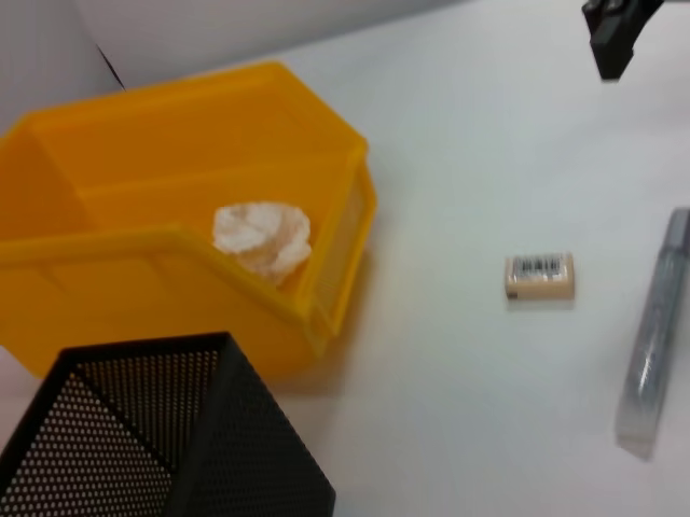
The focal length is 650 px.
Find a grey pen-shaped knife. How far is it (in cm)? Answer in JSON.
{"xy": [654, 335], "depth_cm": 28.0}
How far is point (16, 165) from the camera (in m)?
0.403
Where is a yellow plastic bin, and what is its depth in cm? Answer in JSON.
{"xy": [130, 270], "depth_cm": 29.1}
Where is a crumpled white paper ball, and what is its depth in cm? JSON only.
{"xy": [261, 240], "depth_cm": 36.9}
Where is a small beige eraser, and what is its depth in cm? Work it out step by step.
Pixel: (539, 276)
Edge pixels: (505, 276), (574, 276)
Size in pixels = 574 - 505 = 69 px
Physical size: about 3.2 cm
Distance from the camera = focal length * physical size / size in pixels = 650 * 3.2 / 69 = 30.1 cm
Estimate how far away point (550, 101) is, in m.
0.460
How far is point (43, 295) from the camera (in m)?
0.324
